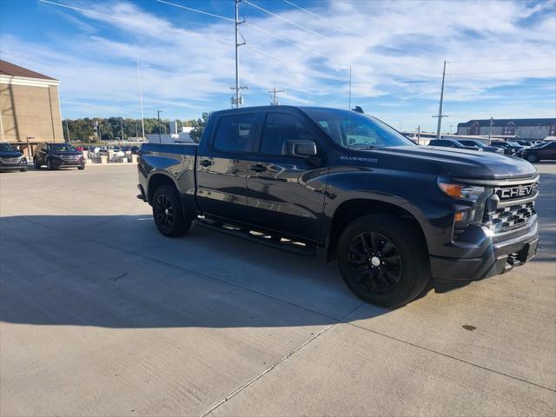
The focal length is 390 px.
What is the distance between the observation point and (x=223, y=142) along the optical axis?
536 centimetres

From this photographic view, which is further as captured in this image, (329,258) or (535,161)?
(535,161)

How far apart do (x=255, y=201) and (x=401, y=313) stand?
2.13 meters

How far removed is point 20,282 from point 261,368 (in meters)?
3.27

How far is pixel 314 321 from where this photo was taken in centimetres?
349

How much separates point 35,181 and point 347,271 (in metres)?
15.6

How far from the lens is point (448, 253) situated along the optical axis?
10.4ft

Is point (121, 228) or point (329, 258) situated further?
point (121, 228)

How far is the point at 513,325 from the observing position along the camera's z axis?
3395 mm

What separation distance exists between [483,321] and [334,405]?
6.06 feet

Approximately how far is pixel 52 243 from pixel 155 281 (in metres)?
2.69

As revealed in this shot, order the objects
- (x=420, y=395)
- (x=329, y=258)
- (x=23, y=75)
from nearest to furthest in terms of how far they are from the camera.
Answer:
(x=420, y=395) → (x=329, y=258) → (x=23, y=75)

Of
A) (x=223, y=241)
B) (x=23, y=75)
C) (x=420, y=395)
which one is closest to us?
(x=420, y=395)

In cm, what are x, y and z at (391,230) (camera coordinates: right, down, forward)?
(102, 20, 348)

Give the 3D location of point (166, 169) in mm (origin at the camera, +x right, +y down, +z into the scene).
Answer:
(-1771, -613, 6152)

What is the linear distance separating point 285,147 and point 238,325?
71.5 inches

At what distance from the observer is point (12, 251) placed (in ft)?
18.6

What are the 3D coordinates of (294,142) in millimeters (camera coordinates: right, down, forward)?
(164, -669, 3953)

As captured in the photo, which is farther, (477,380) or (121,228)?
(121,228)

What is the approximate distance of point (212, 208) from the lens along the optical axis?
555 centimetres

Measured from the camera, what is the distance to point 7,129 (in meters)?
38.7

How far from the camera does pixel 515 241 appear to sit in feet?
11.2

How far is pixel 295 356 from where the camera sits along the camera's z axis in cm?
294
